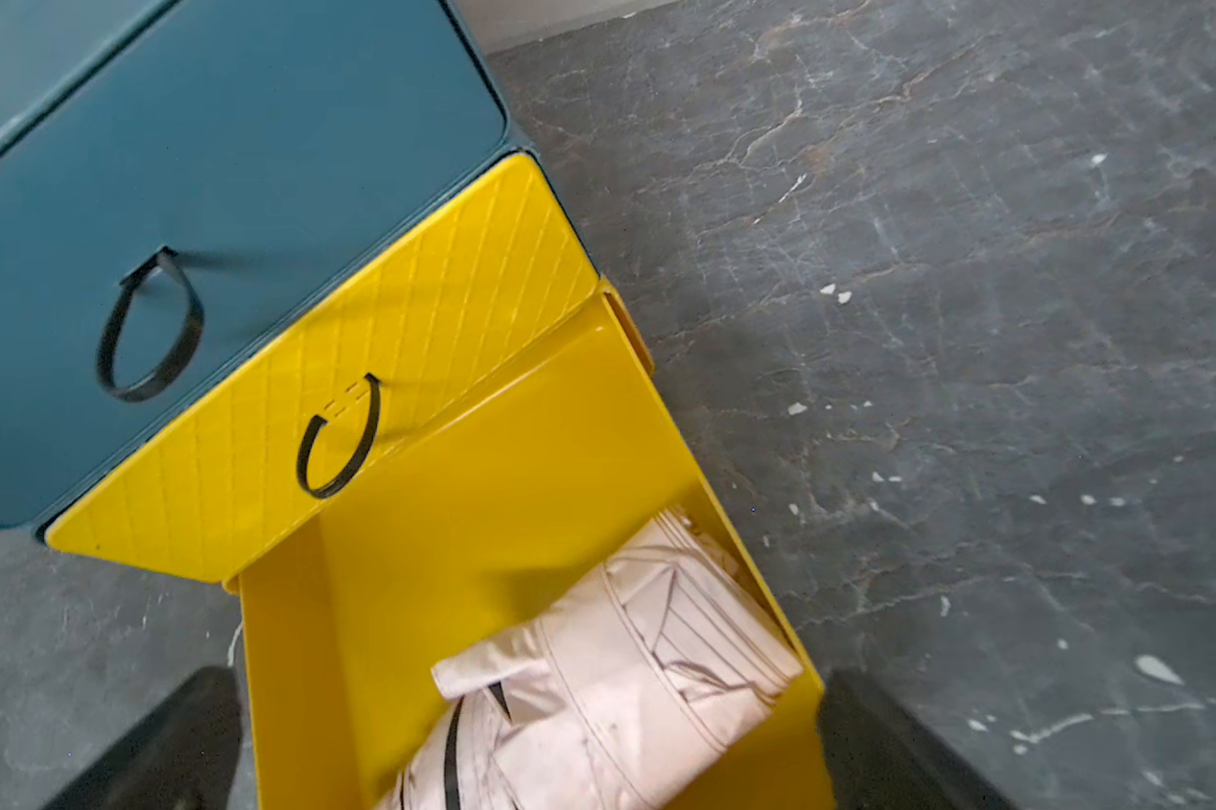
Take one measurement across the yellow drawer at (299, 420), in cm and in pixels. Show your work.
Physical size ≈ 18.1 cm
Edge pixels: (119, 562), (564, 214)
Apparent size = √((564 − 119)² + (562 − 214)²) = 565 px
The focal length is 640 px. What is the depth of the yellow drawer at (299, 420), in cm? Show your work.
Depth = focal length × physical size ÷ apparent size = 640 × 18.1 ÷ 565 = 20.5 cm
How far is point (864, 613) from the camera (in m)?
0.222
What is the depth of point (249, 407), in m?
0.198
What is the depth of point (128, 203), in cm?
14.3
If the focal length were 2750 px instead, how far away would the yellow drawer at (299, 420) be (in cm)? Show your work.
Depth = focal length × physical size ÷ apparent size = 2750 × 18.1 ÷ 565 = 88.1 cm
